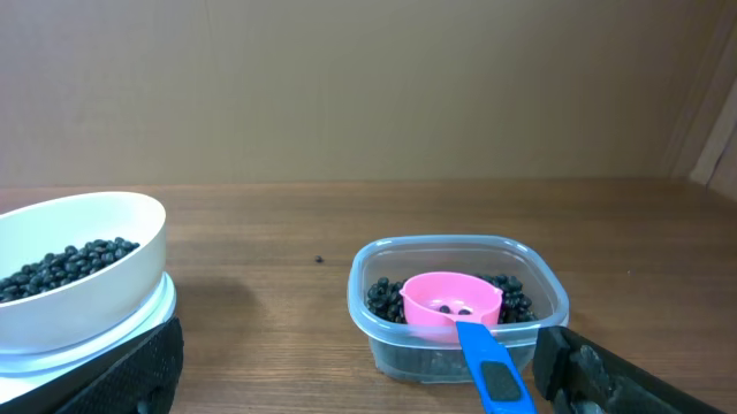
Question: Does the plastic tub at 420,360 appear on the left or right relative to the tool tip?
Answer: I'm going with right.

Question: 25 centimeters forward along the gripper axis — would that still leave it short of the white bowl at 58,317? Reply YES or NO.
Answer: NO

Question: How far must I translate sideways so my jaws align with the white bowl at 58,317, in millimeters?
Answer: 206 millimeters to the left.

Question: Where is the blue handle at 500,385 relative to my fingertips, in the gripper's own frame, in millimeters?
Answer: Go 68 millimeters to the right, 88 millimeters down and 60 millimeters forward.

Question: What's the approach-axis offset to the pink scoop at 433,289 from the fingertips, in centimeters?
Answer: 18.7 centimeters.

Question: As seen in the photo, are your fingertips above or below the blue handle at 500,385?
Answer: The fingertips appear above the blue handle at 500,385 in the photo.

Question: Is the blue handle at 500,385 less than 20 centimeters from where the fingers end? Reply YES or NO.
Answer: YES

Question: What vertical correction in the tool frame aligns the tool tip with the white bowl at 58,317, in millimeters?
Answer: The gripper's vertical error to the white bowl at 58,317, expressed in its own frame, is 100 millimeters down.

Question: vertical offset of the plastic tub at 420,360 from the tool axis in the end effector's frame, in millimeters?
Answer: The up/down offset of the plastic tub at 420,360 from the tool axis, in the tool frame, is 138 millimeters down.

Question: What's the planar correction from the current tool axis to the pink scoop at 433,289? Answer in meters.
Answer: To center the pink scoop at 433,289 on the tool axis, the gripper moves 0.057 meters to the right and 0.123 meters down.

